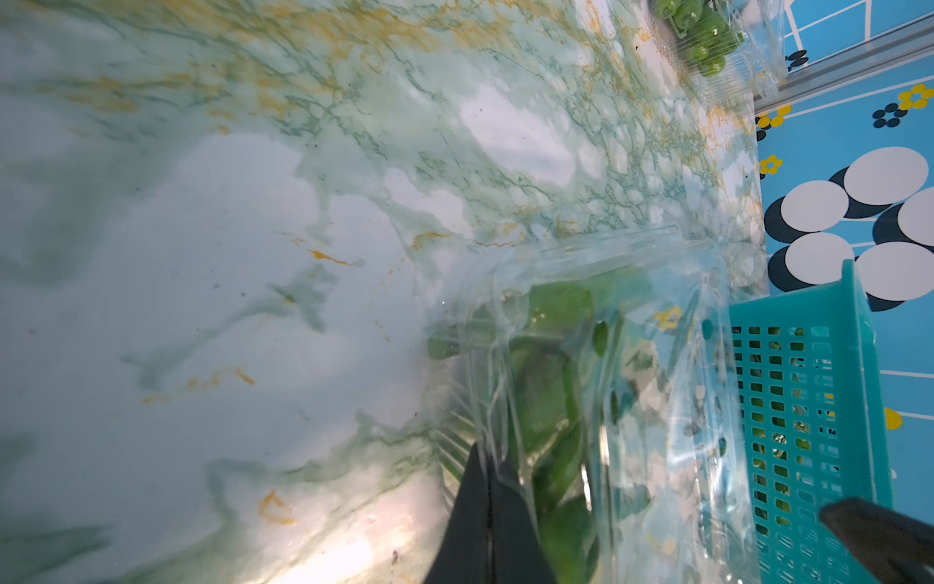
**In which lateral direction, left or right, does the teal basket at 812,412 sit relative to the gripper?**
right

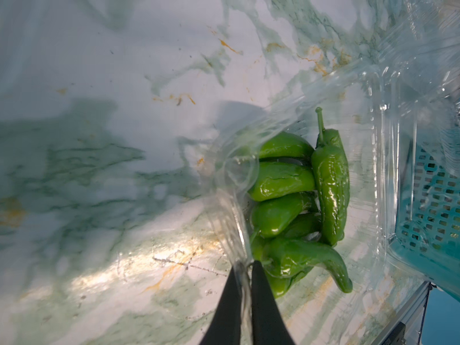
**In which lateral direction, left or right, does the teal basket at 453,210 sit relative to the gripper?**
right

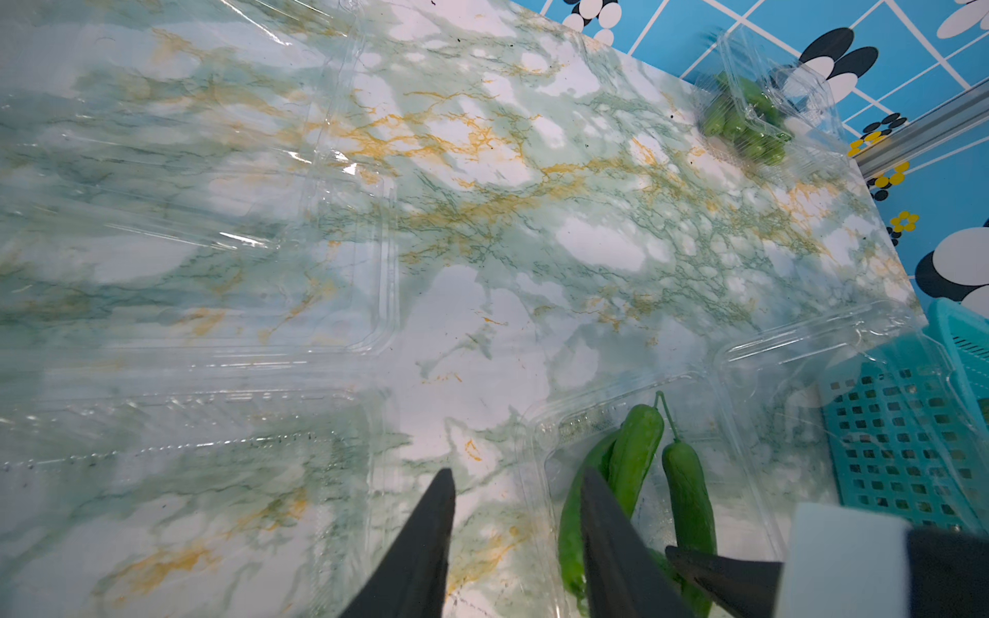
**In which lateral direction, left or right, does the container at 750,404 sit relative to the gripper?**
right

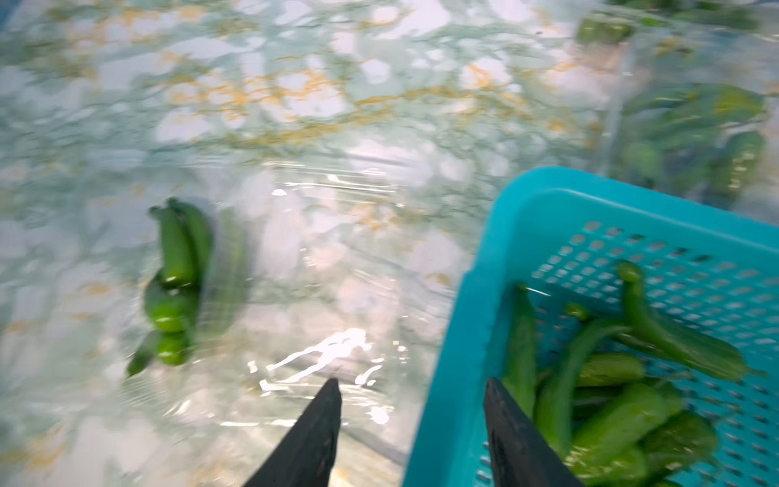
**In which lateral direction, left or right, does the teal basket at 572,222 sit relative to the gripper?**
right

